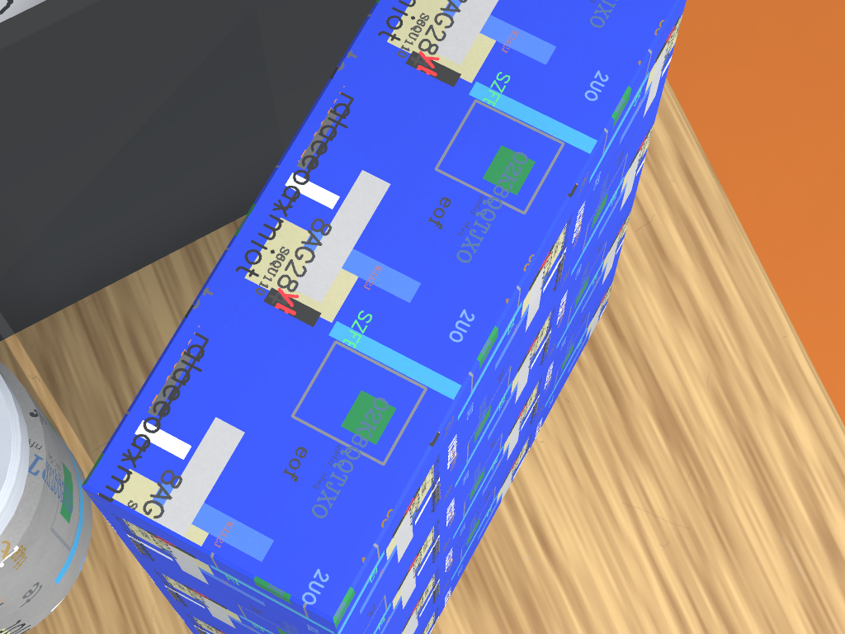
Is the camera closer to pixel (x=777, y=273) than to pixel (x=540, y=80)?
no
How much deeper does pixel (x=77, y=466) sit in the image than pixel (x=378, y=246)? Answer in inches.
around 7.7 inches
Pixel (x=312, y=125) or pixel (x=256, y=13), farther from camera?
pixel (x=256, y=13)
Is pixel (x=230, y=369) more than 30 inches from where the picture was taken?
no
In the actual world, pixel (x=540, y=80) is how far from pixel (x=256, y=13)? Answer in inches.
around 5.2 inches
